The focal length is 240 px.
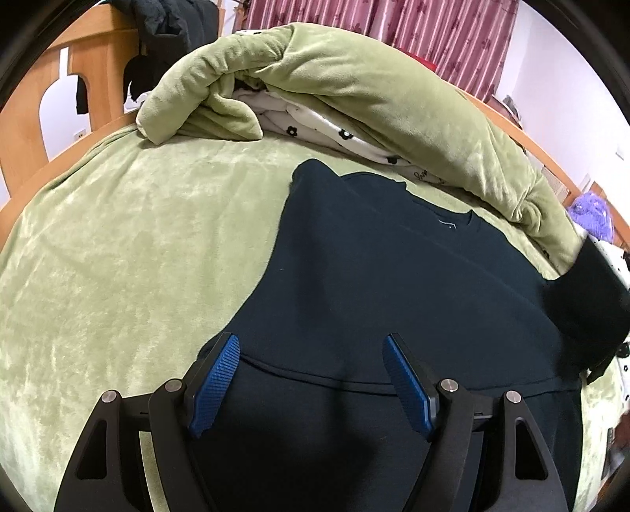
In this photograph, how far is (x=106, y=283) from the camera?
17.3cm

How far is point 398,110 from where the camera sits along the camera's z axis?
0.315 m

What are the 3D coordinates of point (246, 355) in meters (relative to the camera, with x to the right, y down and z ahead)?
(-0.044, 0.055, 0.156)

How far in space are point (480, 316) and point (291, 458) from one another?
242mm

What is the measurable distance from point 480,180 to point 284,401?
0.499m

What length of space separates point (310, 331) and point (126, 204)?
0.288 m

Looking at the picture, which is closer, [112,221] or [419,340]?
[419,340]

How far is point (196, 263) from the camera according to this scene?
0.681 ft

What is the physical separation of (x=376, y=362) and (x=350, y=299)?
0.186 feet

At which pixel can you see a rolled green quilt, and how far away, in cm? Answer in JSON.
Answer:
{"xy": [354, 90], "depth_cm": 30.7}

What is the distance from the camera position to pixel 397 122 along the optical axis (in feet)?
1.075

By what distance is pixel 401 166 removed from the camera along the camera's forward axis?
0.420m

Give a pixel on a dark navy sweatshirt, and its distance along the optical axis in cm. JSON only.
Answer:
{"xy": [394, 275], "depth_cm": 23.2}

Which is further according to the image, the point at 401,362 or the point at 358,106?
the point at 358,106

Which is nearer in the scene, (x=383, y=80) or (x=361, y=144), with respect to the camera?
(x=383, y=80)

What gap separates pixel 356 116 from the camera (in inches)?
13.67

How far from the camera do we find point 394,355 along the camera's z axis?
9.7cm

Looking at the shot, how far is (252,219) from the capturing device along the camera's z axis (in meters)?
0.260

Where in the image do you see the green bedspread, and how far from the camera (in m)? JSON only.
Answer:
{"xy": [138, 256], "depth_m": 0.200}

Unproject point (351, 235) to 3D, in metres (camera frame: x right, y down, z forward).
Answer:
(0.041, -0.040, 0.245)
